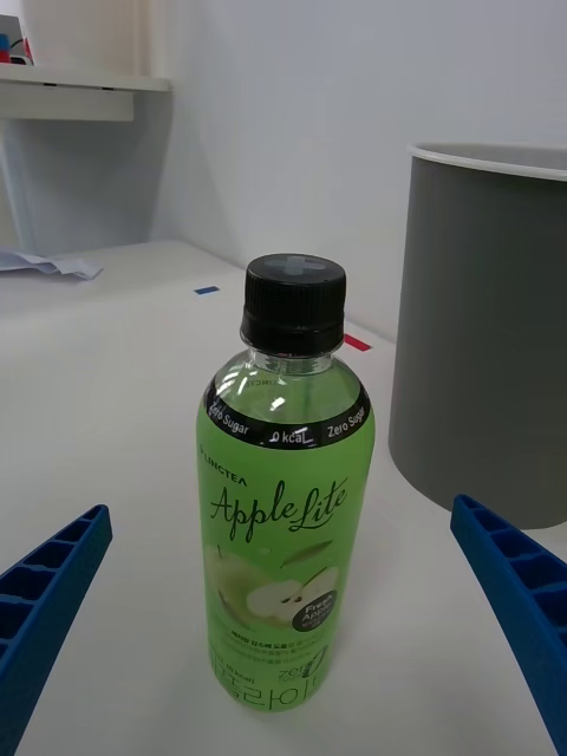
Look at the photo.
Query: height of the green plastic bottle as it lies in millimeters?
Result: 207
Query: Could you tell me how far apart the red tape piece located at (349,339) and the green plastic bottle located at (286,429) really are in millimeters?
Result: 442
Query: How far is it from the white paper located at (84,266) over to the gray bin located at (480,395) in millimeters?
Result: 619
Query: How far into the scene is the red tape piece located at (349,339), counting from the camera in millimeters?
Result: 567
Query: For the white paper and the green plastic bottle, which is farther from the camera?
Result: white paper
